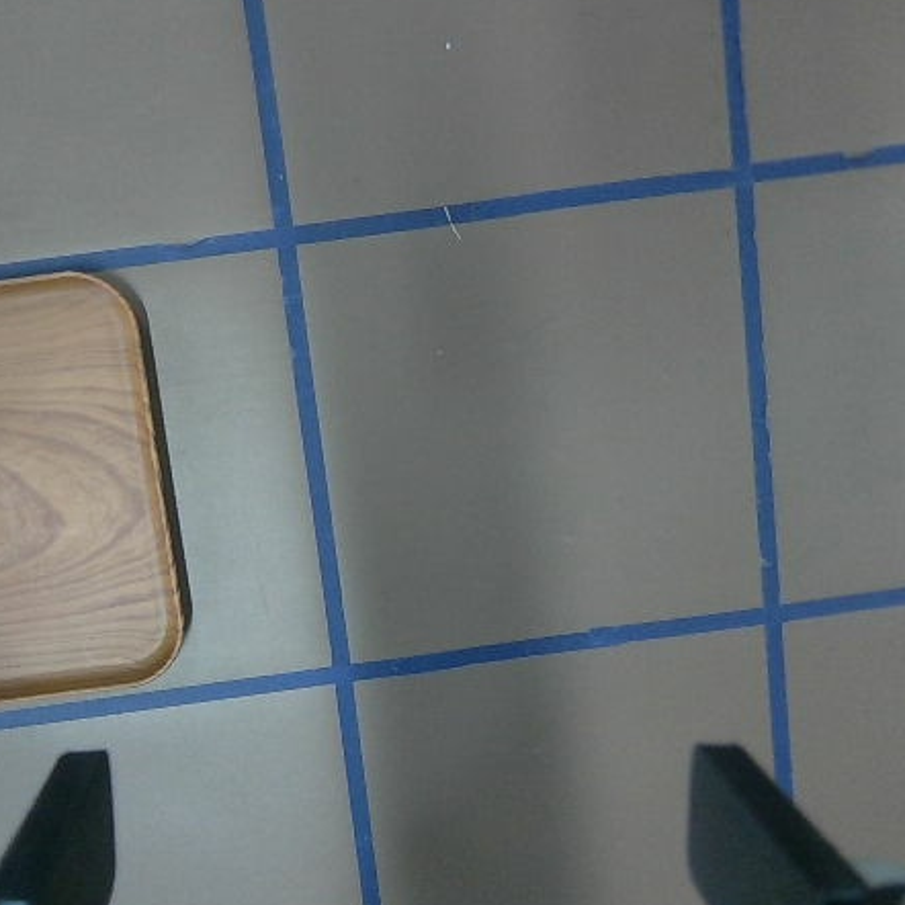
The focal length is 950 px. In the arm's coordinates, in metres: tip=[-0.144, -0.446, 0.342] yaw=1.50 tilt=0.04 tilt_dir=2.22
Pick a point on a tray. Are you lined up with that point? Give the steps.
Tray: at (31, 451)
Going straight down, the gripper lands at: (327, 482)
Error right in the picture ≈ -0.158 m
Error up in the picture ≈ 0.022 m
Picture right, in the arm's axes = (cos(yaw), sin(yaw)) = (cos(1.50), sin(1.50)) = (0.071, 0.997)
Picture up, in the arm's axes = (-sin(yaw), cos(yaw)) = (-0.997, 0.071)
Move = error right × picture right + error up × picture up = -0.158 × (0.071, 0.997) + 0.022 × (-0.997, 0.071) = (-0.033, -0.156) m
Target = tip + move = (-0.144, -0.446) + (-0.033, -0.156) = (-0.177, -0.602) m
Distance to move = √((-0.033)² + (-0.156)²) = 0.159 m
Lined up (within 0.02 m)? 0.159 ≥ 0.02, so no
